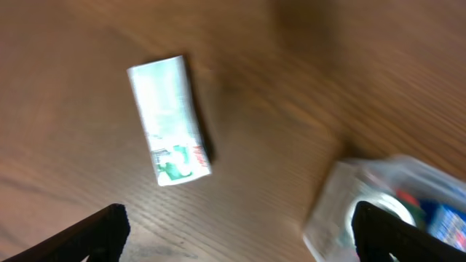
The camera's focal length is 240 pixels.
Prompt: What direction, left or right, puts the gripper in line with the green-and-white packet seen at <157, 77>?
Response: left

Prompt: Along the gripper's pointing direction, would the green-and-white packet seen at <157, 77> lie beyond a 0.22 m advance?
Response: no

